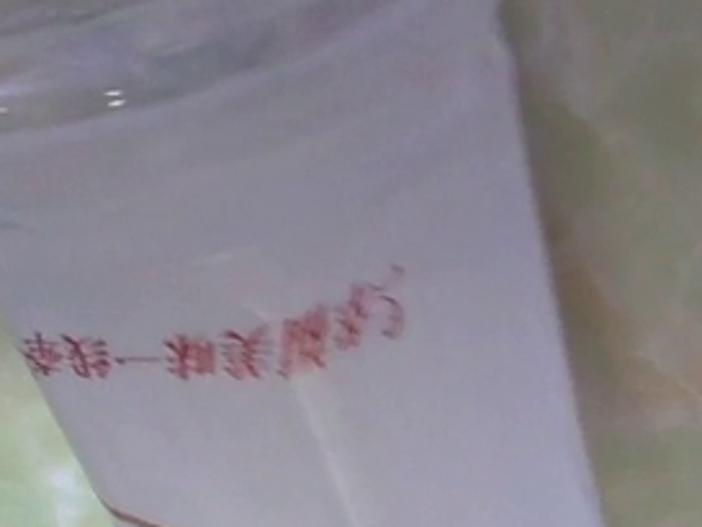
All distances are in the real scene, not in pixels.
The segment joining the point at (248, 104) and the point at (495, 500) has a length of 58mm.
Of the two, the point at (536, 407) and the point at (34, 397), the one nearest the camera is the point at (536, 407).
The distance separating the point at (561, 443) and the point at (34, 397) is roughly 93mm.
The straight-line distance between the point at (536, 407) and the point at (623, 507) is 99mm.
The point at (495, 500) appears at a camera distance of 119mm.
